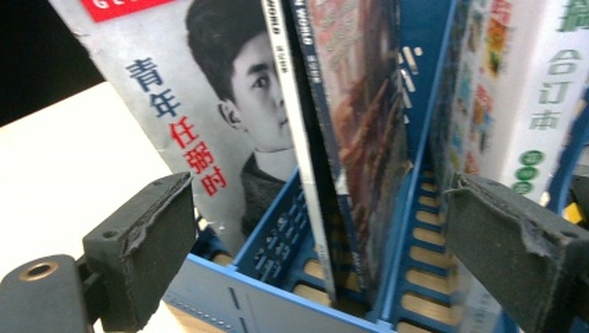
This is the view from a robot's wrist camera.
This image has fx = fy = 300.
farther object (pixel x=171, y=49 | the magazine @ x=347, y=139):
pixel x=171, y=49
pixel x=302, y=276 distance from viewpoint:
25 cm
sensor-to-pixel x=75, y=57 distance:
138 cm
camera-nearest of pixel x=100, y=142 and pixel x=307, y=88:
pixel x=307, y=88
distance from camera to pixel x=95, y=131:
48 cm
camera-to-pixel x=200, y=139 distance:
20 cm
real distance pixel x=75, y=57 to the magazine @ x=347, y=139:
166 cm
